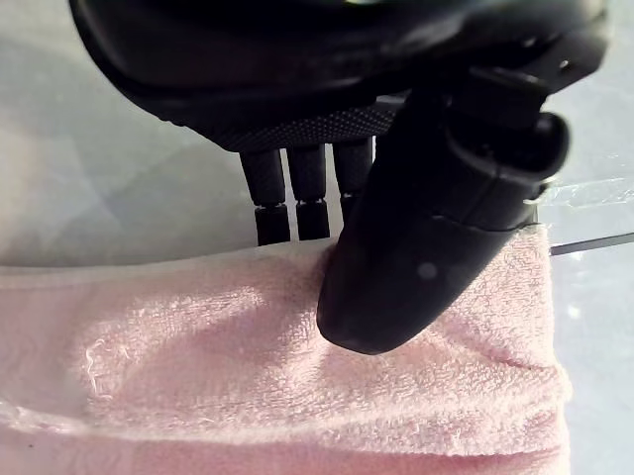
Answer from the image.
closest to cam between the surface at column 304, row 285 and the surface at column 183, row 229?
surface at column 304, row 285
closest to cam between the surface at column 47, row 220 and the surface at column 298, row 181?
surface at column 298, row 181
closest to cam between the surface at column 459, row 291 and the surface at column 515, row 364?
surface at column 459, row 291
What's the distance from my viewpoint to the surface at column 473, row 411 in cm? Digits only.
11.6
Could you tell me how far apart the surface at column 298, row 181 and the surface at column 473, row 411 really are in cm? Digits only.
11.6
